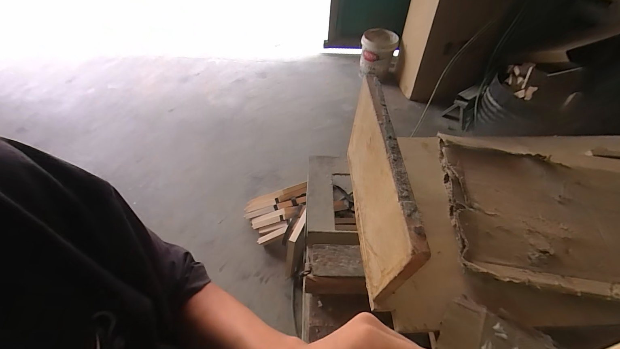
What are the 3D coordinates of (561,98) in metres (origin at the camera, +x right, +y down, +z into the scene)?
(1.834, -0.549, 1.964)

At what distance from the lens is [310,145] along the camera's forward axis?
7.118ft

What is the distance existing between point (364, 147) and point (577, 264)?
0.41 meters

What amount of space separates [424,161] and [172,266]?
0.53 m

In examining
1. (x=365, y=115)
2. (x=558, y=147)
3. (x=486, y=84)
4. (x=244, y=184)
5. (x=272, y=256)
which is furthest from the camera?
(x=486, y=84)

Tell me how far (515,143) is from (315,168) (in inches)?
20.56

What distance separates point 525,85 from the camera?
1.97 metres

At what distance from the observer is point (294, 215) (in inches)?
53.25

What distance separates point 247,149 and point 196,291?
177.5 cm

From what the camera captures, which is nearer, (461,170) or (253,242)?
(461,170)

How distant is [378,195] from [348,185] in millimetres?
1411

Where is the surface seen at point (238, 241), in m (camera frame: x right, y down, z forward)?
(-0.406, 0.381, 1.543)

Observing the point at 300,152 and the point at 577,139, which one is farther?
the point at 300,152

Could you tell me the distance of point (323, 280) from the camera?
20.88 inches

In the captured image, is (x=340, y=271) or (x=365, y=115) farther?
(x=340, y=271)

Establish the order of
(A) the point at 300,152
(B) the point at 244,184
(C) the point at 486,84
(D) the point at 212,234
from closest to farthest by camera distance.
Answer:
1. (D) the point at 212,234
2. (B) the point at 244,184
3. (A) the point at 300,152
4. (C) the point at 486,84

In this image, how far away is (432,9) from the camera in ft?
7.55

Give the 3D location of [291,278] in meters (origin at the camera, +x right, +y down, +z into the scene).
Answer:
(-0.093, 0.536, 1.392)

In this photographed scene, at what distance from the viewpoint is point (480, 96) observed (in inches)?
91.68

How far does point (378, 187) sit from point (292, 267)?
1.12 meters

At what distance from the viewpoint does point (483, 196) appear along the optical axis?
530 millimetres

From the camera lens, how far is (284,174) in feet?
6.20

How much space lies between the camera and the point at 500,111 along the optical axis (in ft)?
7.25
